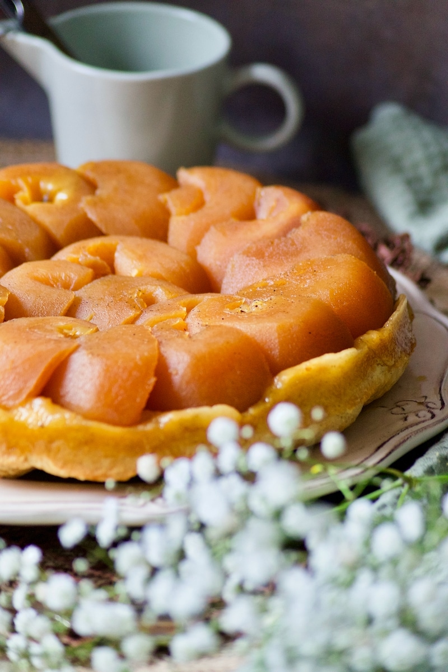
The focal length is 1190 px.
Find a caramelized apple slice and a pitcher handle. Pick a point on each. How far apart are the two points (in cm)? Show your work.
Caramelized apple slice: at (301, 249), depth ≈ 49.0 cm
Pitcher handle: at (287, 96), depth ≈ 71.0 cm
Offset across the image ≈ 10.8 cm
Depth offset = 71.0 - 49.0 = 22.0 cm
Total distance = √(offset across the image² + depth offset²) = √(10.8² + 22.0²) = 24.5 cm
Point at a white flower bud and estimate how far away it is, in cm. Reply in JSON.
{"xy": [193, 643], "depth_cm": 33.5}
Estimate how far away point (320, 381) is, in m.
0.437
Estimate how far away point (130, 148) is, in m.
0.666
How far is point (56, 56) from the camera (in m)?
0.644
